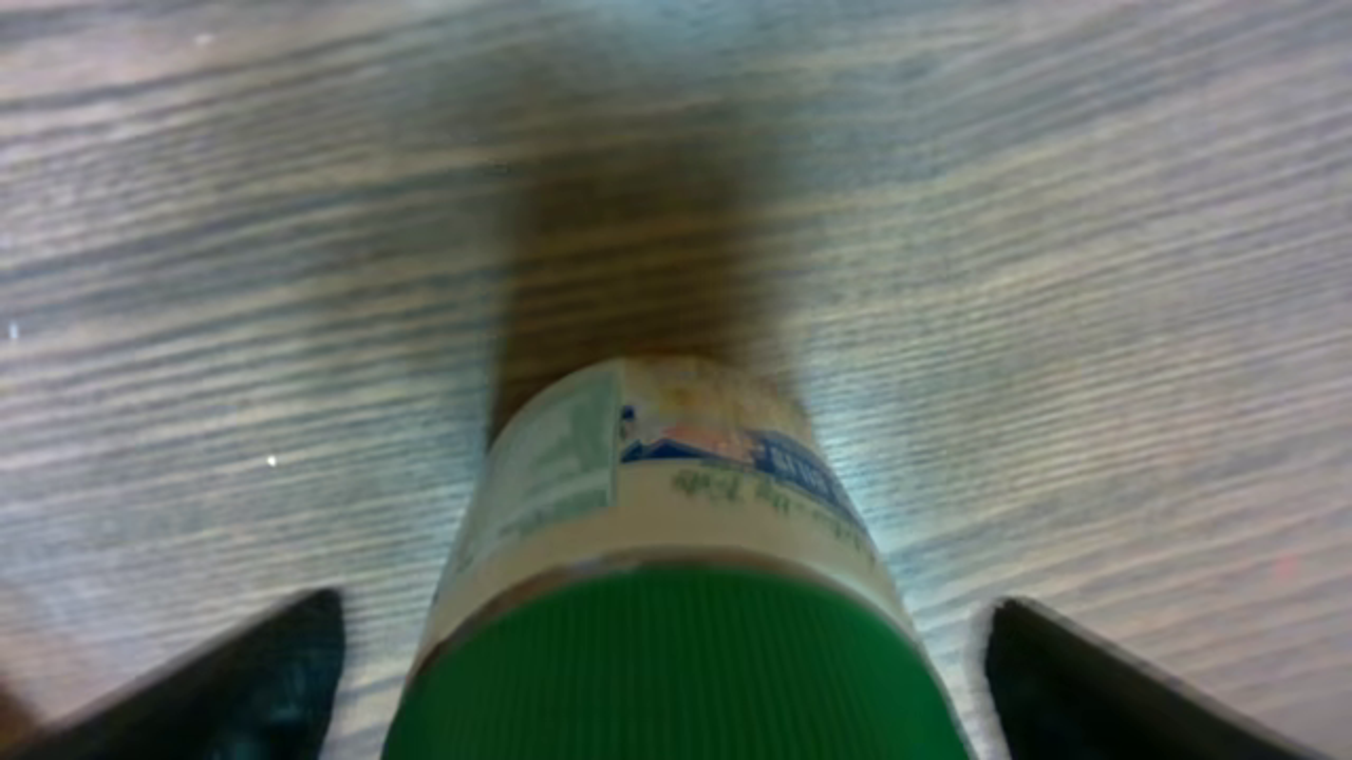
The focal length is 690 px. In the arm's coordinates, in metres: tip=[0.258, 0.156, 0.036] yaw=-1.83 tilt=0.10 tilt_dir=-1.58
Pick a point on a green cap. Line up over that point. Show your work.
Green cap: at (677, 666)
Going straight down, the gripper lands at: (650, 467)
Offset right in the picture: about -0.002 m
Offset up in the picture: about 0.021 m, ignoring height (the point only appears below the landing spot because of the viewpoint)
Picture right, in the arm's axes = (cos(yaw), sin(yaw)) = (cos(-1.83), sin(-1.83)) = (-0.256, -0.967)
Picture up, in the arm's axes = (-sin(yaw), cos(yaw)) = (0.967, -0.256)
Move = offset right * picture right + offset up * picture up = -0.002 * (-0.256, -0.967) + 0.021 * (0.967, -0.256) = (0.021, -0.003) m
Target = tip + move = (0.258, 0.156) + (0.021, -0.003) = (0.279, 0.153) m
Distance to move = sqrt(0.021^2 + (-0.003)^2) = 0.021 m
Already lined up (within 0.02 m)? 0.021 >= 0.02, so no
